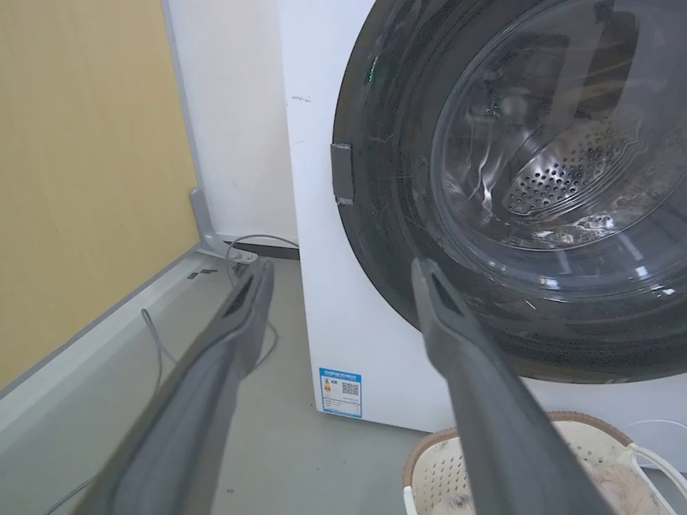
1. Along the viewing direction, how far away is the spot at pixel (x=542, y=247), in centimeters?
Approximately 41.4 centimeters
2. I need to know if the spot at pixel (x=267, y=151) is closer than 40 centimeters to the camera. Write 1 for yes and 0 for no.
0
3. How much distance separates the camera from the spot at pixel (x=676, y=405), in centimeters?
Approximately 42.9 centimeters
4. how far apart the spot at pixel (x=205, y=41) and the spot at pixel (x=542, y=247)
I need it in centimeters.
Approximately 88.9 centimeters
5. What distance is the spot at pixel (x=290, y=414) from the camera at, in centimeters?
Approximately 65.5 centimeters
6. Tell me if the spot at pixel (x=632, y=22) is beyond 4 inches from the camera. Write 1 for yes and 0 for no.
1
